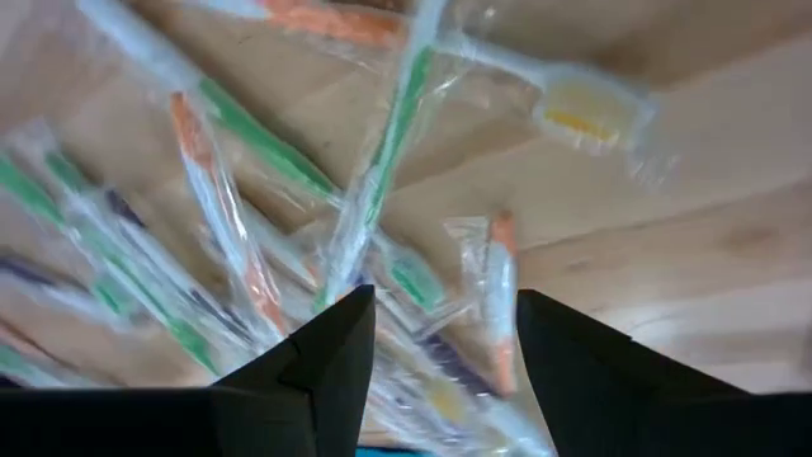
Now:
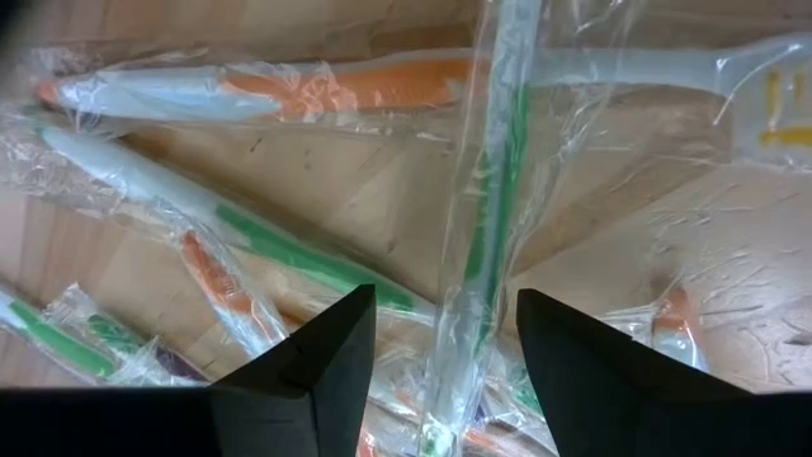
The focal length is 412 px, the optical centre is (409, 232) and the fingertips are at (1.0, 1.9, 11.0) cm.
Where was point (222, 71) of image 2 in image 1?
out of view
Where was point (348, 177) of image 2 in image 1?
[306, 83]
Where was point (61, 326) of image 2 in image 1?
[13, 154]
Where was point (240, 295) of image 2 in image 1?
[206, 150]
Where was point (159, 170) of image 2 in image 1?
[158, 38]
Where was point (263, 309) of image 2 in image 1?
[221, 166]
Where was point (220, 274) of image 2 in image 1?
[194, 130]
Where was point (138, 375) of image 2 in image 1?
[83, 213]
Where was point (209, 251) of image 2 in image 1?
[192, 110]
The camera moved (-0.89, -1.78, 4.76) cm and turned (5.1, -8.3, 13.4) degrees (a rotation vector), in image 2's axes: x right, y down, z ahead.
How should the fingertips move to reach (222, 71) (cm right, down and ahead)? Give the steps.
In image 1: out of view, so can't triangulate
Depth by eye ≈ 9.3 cm
Right of the camera = (x - centre x) * depth / focal length = (222 - 409) * 9.3 / 412 = -4.2 cm
Down from the camera = (y - centre y) * depth / focal length = (71 - 232) * 9.3 / 412 = -3.6 cm
From the fingertips = (right, down, depth) - fingertips = (-4.2, -3.6, 9.3) - (1.0, 1.9, 11.0) = (-5.2, -5.5, -1.7) cm
If I closed now, would that point be between the fingertips? no
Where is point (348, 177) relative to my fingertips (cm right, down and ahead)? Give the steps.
In image 1: (306, 83)
Lens distortion: small
With the camera's turn undone = (306, 83) rotated by (-5.1, 8.3, -13.4) degrees = (343, 146)
Parallax in y = 146 - 177 = -31 px
Pixels from centre = 146 - 232 = -86 px
Depth = (focal length * move down - pixels from centre * move ahead) / parallax = (412 * (-1.78) - (-86) * 4.76) / (-31) = (-733.36 - (-409.36)) / (-31) = -324 / (-31) = 10.5 cm
Right of the camera = (x - centre x) * depth / focal length = (348 - 409) * 10.5 / 412 = -1.6 cm
Down from the camera = (y - centre y) * depth / focal length = (177 - 232) * 10.5 / 412 = -1.4 cm
From the fingertips = (right, down, depth) - fingertips = (-1.6, -1.4, 10.5) - (1.0, 1.9, 11.0) = (-2.6, -3.3, -0.5) cm
If I closed now, would that point be between the fingertips? no
